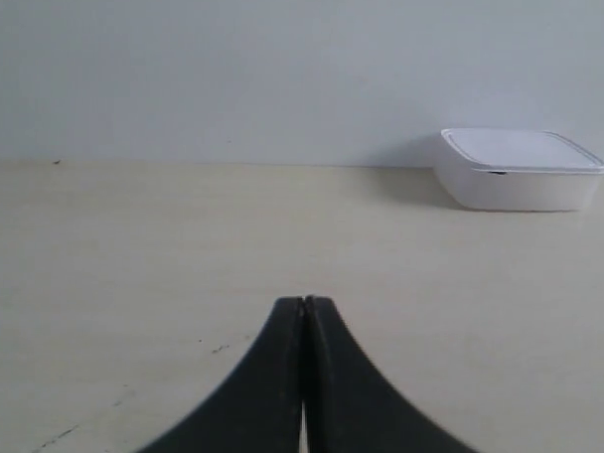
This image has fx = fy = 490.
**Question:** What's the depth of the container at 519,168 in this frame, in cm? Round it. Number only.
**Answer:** 57

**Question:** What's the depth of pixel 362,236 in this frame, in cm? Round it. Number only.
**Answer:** 54

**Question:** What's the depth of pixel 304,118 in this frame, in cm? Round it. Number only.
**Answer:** 65

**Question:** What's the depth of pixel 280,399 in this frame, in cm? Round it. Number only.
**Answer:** 8

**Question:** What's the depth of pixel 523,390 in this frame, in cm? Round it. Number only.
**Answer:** 36

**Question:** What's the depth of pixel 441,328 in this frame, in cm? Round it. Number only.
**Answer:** 42

